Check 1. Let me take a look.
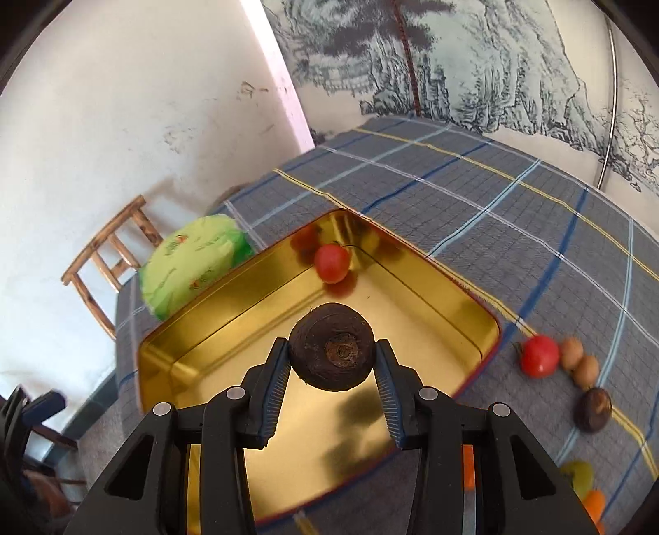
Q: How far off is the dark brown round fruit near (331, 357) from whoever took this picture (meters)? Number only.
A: 0.105
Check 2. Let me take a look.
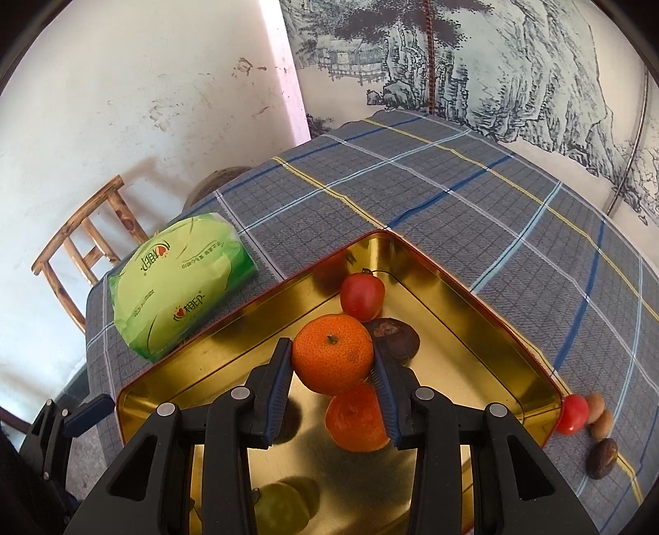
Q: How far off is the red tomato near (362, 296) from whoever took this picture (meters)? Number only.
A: 0.170
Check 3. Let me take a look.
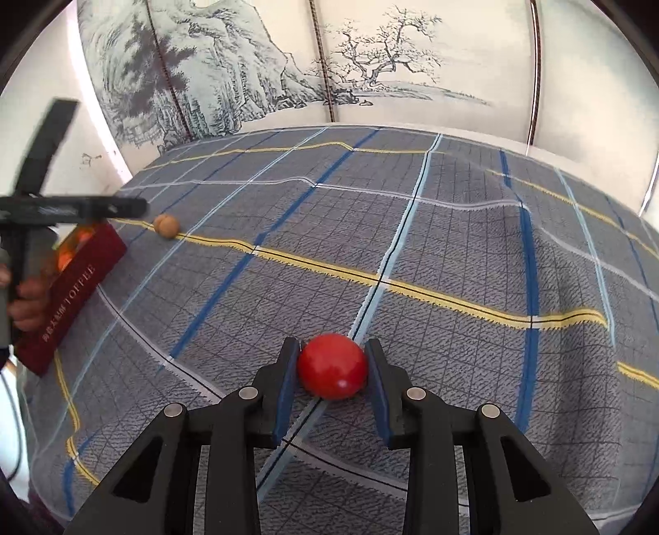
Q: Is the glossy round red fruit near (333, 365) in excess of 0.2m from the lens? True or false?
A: false
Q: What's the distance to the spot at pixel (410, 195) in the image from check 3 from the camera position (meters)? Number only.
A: 0.221
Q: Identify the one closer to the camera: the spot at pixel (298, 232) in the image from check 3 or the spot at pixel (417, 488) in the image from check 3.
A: spot at pixel (417, 488) in the image from check 3
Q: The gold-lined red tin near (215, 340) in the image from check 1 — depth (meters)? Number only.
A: 0.223
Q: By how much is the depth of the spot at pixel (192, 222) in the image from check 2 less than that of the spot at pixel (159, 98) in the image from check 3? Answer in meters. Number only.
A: 0.348
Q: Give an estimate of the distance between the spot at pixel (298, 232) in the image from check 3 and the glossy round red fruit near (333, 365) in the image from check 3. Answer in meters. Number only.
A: 0.131
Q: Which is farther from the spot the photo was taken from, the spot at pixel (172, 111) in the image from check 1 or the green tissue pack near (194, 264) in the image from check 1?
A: spot at pixel (172, 111) in the image from check 1
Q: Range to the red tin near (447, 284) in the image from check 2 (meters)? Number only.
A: 0.146
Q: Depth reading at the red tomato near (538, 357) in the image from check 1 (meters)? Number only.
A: 0.121
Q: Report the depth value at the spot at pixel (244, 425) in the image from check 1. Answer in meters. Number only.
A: 0.066
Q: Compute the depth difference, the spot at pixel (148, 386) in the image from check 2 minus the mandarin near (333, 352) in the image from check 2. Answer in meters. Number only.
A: 0.032
